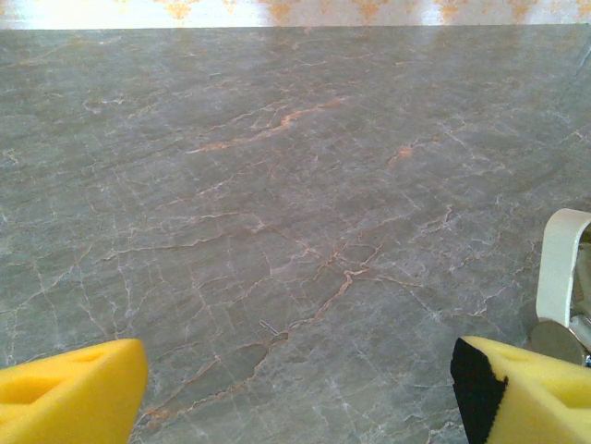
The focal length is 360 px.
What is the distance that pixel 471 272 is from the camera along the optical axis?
22.6 cm

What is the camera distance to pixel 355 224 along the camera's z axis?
0.250m

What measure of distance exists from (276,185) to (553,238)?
0.572 feet

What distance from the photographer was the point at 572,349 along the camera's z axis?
0.169m

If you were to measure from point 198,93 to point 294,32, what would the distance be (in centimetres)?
23.4

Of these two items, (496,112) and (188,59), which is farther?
(188,59)

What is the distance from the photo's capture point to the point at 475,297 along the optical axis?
213 mm

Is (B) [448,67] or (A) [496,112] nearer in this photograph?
(A) [496,112]

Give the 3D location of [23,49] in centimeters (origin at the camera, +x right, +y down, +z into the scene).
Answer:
(-31.5, -20.4, 42.4)

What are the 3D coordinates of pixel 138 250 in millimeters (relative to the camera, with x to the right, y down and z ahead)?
(-94, 17, 222)

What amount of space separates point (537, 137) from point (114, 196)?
1.267 feet

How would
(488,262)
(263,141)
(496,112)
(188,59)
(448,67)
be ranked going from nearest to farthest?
(488,262), (263,141), (496,112), (188,59), (448,67)

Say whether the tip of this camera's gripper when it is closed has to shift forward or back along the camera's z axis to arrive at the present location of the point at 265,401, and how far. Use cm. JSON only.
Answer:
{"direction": "forward", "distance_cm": 7.1}

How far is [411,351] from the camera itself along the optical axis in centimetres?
18.7

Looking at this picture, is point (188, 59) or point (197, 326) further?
point (188, 59)

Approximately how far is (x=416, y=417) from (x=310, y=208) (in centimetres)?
14.4

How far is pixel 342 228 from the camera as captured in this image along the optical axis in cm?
24.7

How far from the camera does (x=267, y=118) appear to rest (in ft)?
1.132

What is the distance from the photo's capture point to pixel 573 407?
0.068 meters

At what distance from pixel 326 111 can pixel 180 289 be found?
23.7 cm

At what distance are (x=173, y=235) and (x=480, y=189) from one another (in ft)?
0.775

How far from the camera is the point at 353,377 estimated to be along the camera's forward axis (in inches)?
6.88

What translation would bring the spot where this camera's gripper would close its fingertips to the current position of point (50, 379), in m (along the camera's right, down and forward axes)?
(-0.050, -0.003, -0.021)

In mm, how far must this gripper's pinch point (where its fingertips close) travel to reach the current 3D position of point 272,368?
90

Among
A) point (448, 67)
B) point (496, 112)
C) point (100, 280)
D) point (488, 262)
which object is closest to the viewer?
point (100, 280)

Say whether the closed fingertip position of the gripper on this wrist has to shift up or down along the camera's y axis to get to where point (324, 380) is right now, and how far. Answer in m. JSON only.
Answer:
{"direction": "down", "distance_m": 0.040}

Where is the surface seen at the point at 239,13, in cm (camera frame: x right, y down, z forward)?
(-7.4, -30.2, 52.1)
